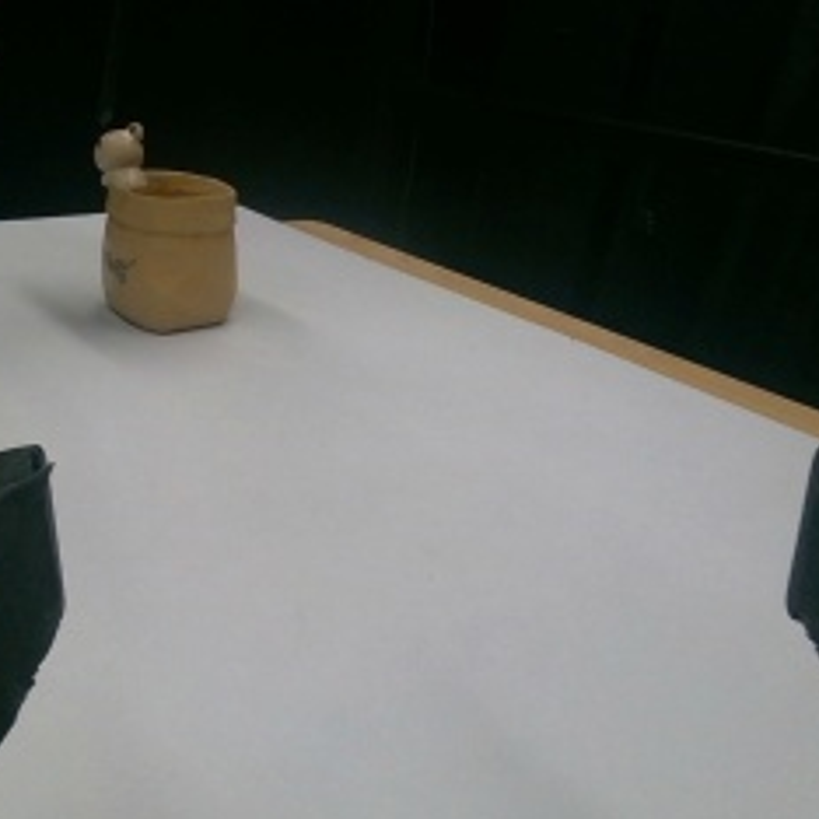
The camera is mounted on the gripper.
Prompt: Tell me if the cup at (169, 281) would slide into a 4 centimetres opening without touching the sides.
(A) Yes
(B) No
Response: (B) No

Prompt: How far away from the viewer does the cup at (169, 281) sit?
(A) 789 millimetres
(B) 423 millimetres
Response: (B) 423 millimetres

